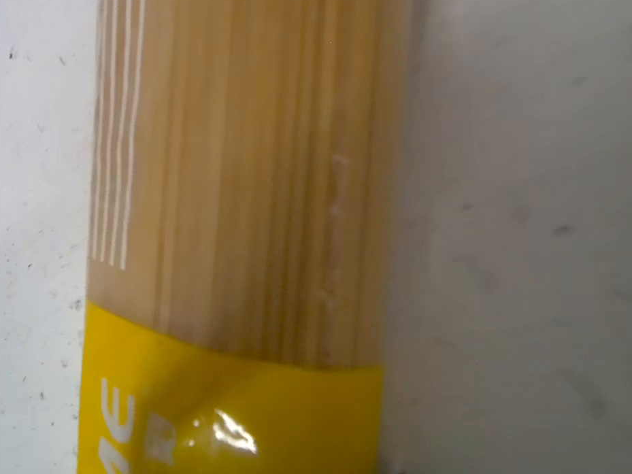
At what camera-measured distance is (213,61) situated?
0.087 m

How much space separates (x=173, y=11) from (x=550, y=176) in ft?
0.251

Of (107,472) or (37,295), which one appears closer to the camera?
(107,472)

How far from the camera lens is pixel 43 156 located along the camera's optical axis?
0.504 ft

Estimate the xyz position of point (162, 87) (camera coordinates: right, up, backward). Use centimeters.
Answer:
(-3.2, 2.9, -9.2)

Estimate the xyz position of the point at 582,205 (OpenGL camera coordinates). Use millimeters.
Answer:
(44, 5, -86)

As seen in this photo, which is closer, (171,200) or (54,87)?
(171,200)

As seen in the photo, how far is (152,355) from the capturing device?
0.094m

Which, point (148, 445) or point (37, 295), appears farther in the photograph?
point (37, 295)

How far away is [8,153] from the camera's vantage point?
6.45 inches

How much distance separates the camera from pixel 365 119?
0.091m

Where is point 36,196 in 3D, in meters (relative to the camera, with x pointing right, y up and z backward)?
(-0.104, 0.014, -0.156)

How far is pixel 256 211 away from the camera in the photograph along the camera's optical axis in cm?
8.8

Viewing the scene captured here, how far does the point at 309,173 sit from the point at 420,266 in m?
0.030

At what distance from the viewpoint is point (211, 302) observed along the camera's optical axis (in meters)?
0.090

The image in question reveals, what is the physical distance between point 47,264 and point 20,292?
2.2 cm

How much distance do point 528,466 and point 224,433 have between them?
0.185 ft

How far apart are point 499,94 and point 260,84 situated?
1.73 inches

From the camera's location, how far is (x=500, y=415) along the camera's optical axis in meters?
0.092

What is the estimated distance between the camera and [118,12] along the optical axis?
9.9 centimetres
